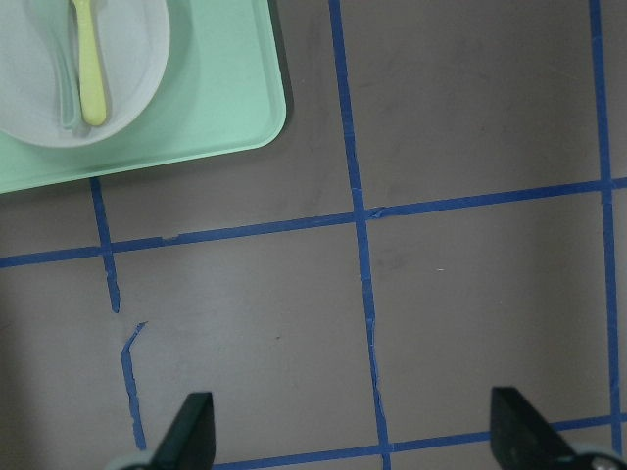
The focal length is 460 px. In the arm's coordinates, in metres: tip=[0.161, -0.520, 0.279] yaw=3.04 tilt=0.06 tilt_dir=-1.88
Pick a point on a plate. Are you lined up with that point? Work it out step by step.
Plate: at (133, 26)
Going straight down, the gripper lands at: (327, 281)
Offset right in the picture ≈ -0.169 m
Offset up in the picture ≈ 0.237 m
Picture right, in the arm's axes = (cos(yaw), sin(yaw)) = (cos(3.04), sin(3.04)) = (-0.995, 0.101)
Picture up, in the arm's axes = (-sin(yaw), cos(yaw)) = (-0.101, -0.995)
Move = offset right × picture right + offset up × picture up = -0.169 × (-0.995, 0.101) + 0.237 × (-0.101, -0.995) = (0.144, -0.253) m
New position = tip + move = (0.161, -0.520) + (0.144, -0.253) = (0.305, -0.773) m
Length of the move = √(0.144² + (-0.253)²) = 0.291 m
Lined up (within 0.02 m)? 0.291 ≥ 0.02, so no
